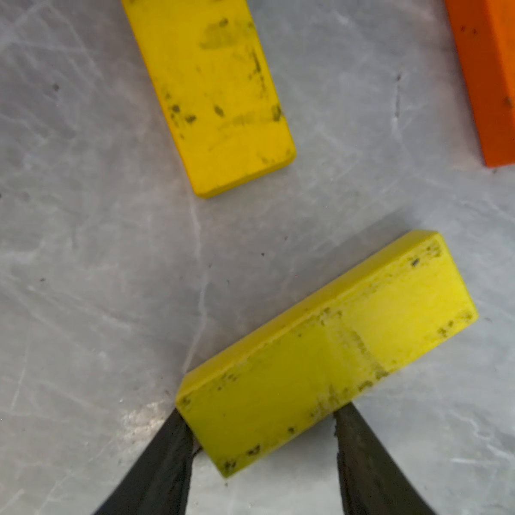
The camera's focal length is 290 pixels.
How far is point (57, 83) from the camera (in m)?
0.085
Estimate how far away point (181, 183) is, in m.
0.091
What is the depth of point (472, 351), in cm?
10.3
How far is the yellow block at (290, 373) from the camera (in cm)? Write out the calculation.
Real span ≈ 8.8 cm
Endpoints: (195, 434), (456, 268)
Apparent span = √((456 − 195)² + (434 − 268)²) = 309 px
Depth = focal length × real span / apparent span = 290 × 8.8 / 309 = 8.3 cm
